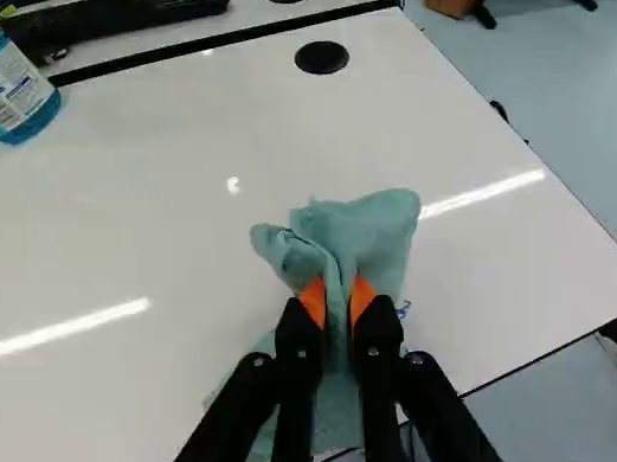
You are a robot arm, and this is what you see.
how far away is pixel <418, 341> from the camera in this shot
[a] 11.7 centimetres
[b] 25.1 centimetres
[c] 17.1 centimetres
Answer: b
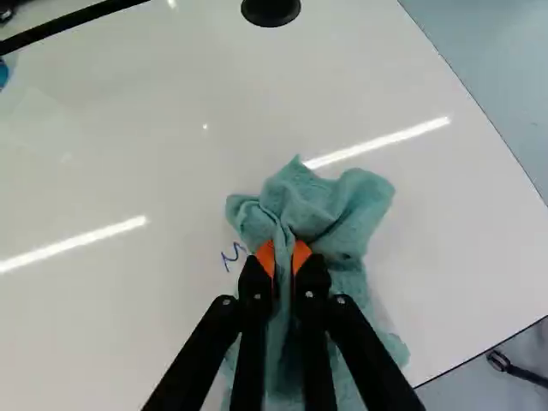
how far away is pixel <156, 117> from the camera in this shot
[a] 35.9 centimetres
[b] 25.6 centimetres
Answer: b
